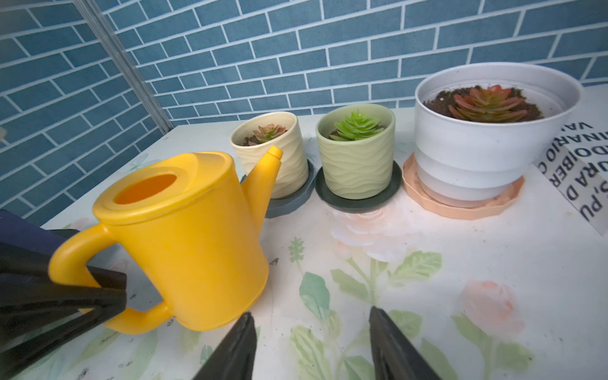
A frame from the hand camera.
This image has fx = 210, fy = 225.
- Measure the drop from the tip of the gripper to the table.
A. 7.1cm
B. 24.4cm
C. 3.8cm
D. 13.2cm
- D.
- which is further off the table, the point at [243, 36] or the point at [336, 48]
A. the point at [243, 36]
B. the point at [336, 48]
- A.
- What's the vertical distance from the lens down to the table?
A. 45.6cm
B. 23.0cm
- B.
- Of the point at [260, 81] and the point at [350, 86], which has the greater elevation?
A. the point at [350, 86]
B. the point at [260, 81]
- B.
